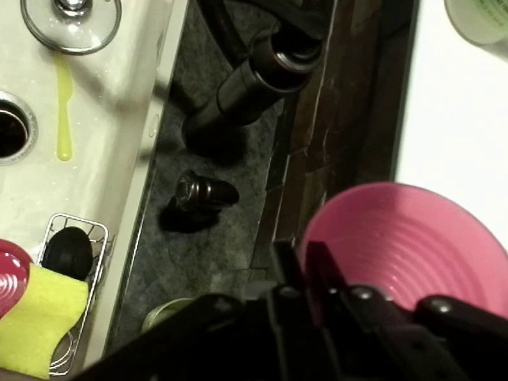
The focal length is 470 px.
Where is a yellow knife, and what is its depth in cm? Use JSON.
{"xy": [64, 116], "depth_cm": 72.7}
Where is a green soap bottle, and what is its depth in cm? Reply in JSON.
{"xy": [496, 14], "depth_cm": 31.1}
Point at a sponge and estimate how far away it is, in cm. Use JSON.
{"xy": [38, 322], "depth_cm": 52.5}
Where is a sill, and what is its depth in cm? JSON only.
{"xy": [464, 123], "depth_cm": 32.9}
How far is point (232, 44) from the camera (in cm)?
39.7
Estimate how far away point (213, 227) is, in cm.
55.1
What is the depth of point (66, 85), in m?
0.733
